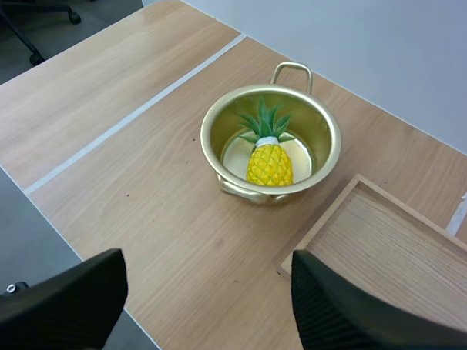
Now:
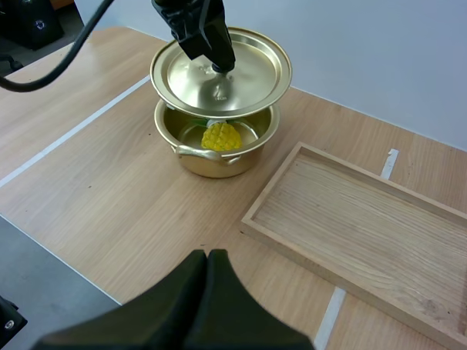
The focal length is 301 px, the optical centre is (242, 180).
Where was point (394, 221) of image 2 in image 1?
[456, 289]
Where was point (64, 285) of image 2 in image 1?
hidden
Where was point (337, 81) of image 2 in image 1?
[414, 100]
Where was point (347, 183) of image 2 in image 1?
[406, 232]
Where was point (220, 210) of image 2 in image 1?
[259, 243]
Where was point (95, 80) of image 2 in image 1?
[144, 66]
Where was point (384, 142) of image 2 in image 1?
[459, 182]
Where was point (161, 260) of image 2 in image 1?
[192, 292]
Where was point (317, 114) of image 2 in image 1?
[382, 135]
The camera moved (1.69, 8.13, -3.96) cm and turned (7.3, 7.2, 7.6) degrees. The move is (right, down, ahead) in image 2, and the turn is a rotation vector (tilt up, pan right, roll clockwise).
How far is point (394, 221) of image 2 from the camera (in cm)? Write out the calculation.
Same point in image 1: (456, 289)
Lens distortion: small
Corrected for the turn = (456, 289) rotated by (-7.3, -7.2, -7.6) degrees = (426, 297)
Disparity in y = 297 − 221 = 76 px
Pixels from centre = 297 − 180 = 117 px
Depth = (focal length × move down − pixels from centre × move ahead) / disparity = (301 × 8.13 − 117 × (-3.96)) / 76 = (2447.13 − (-463.32)) / 76 = 2910.45 / 76 = 38.3 cm
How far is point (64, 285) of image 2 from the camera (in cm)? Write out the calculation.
Same point in image 1: hidden, so can't triangulate
Depth ≈ 96.0 cm
